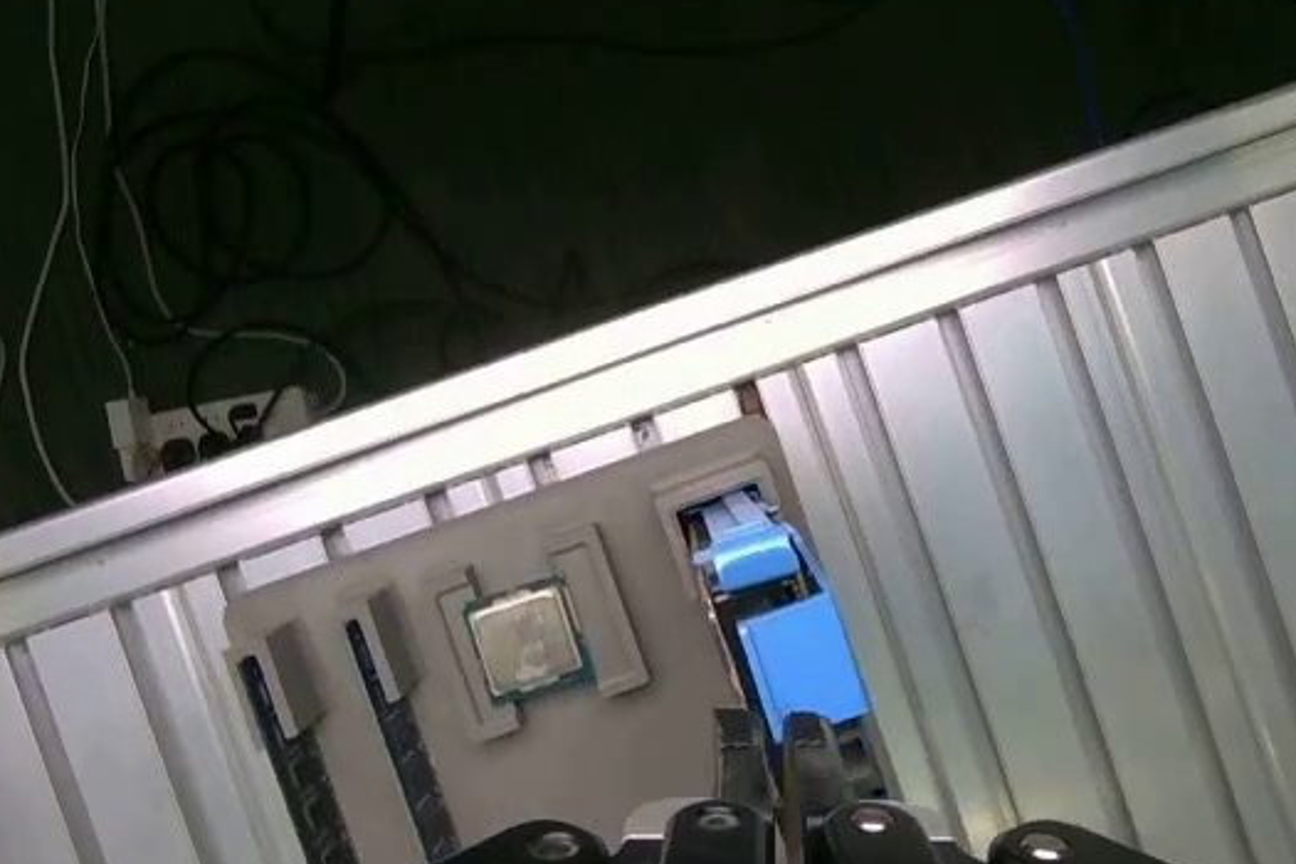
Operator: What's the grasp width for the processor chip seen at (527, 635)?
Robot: 3.4 centimeters
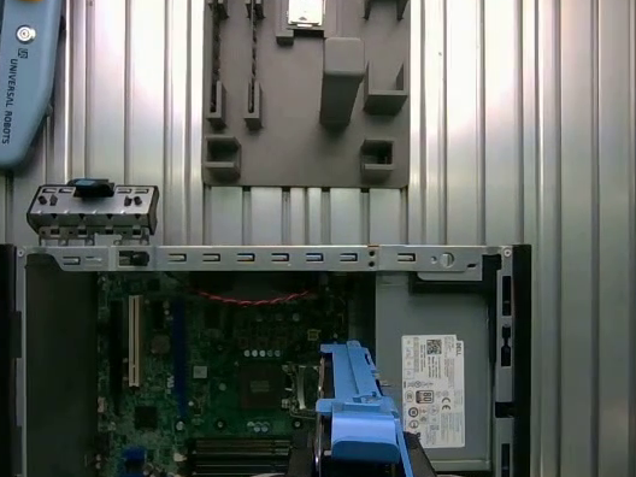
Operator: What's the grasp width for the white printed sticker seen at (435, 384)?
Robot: 4.2 centimeters
